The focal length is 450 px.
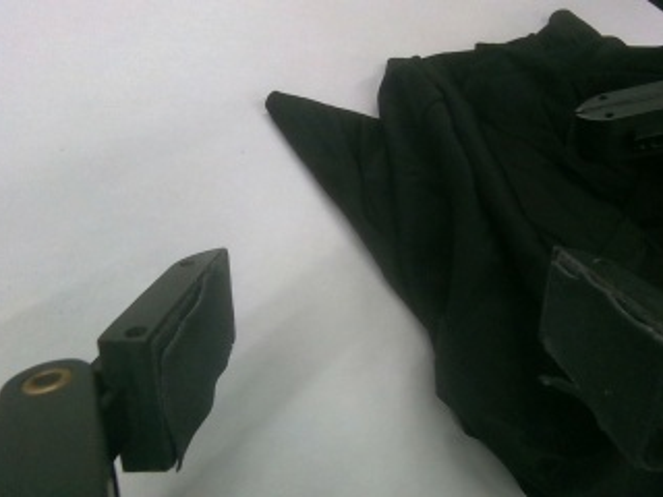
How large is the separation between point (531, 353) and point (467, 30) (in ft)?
0.706

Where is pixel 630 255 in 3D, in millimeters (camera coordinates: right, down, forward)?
(135, 3, 198)

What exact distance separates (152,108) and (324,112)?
0.070 m

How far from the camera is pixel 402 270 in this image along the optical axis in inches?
6.59

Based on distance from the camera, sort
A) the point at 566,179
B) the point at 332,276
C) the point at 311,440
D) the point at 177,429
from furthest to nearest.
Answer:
the point at 566,179 → the point at 332,276 → the point at 311,440 → the point at 177,429

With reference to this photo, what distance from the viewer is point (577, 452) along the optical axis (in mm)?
141

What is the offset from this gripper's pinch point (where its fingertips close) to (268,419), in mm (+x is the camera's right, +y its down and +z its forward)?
(-31, 42, 17)

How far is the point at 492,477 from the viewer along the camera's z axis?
131mm

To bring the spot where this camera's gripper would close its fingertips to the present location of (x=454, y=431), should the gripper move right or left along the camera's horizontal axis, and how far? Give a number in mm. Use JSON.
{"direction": "right", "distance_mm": 26}

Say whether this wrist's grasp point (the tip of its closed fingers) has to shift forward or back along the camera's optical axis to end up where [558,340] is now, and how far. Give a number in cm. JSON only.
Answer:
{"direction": "back", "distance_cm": 2.2}

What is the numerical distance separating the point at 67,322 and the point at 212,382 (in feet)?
0.227

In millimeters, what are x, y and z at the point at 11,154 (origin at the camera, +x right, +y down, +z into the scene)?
(-107, -31, 152)

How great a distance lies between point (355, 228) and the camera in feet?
0.575

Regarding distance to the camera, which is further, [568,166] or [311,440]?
[568,166]

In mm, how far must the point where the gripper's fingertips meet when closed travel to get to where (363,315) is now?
46

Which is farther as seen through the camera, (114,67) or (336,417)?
(114,67)

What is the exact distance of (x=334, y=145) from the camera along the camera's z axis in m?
0.189

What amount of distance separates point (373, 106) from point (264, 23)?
7.1 centimetres

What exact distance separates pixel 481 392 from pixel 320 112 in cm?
12.9

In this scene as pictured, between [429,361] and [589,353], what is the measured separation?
2.95 inches

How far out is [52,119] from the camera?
164 millimetres

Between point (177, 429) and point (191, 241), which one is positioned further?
point (191, 241)

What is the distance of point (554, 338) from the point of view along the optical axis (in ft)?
0.304

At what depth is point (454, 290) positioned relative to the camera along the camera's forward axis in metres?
0.169

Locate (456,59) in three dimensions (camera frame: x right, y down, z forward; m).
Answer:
(0.069, -0.105, 0.246)

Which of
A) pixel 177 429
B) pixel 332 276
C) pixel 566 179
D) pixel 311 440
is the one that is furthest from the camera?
pixel 566 179

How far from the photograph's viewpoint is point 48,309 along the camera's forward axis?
130 mm
